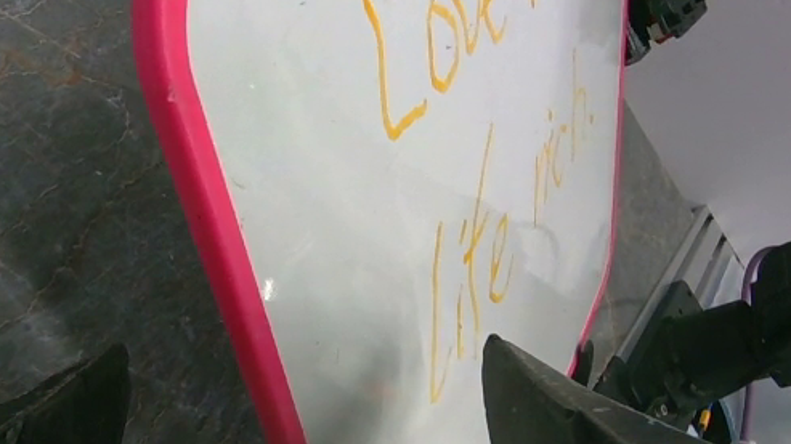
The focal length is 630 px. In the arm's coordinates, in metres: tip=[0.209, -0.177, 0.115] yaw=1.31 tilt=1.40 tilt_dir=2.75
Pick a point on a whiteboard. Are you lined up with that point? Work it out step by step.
Whiteboard: at (379, 72)
Where the gripper would land if lowered vertically: (303, 360)
Offset right in the picture: about -0.012 m, ignoring height (the point only appears right of the landing spot because of the viewpoint)
Offset up in the picture: about 0.045 m
Picture right, in the arm's axes = (cos(yaw), sin(yaw)) = (cos(1.31), sin(1.31)) = (0.258, 0.966)
Picture up, in the arm's axes = (-sin(yaw), cos(yaw)) = (-0.966, 0.258)
Move = offset right * picture right + offset up * picture up = -0.012 * (0.258, 0.966) + 0.045 * (-0.966, 0.258) = (-0.047, 0.000) m
New position = tip + move = (0.209, -0.177) + (-0.047, 0.000) = (0.162, -0.177) m
Distance to move = sqrt((-0.047)^2 + 0.000^2) = 0.047 m
Lined up (within 0.02 m)? 0.047 >= 0.02, so no
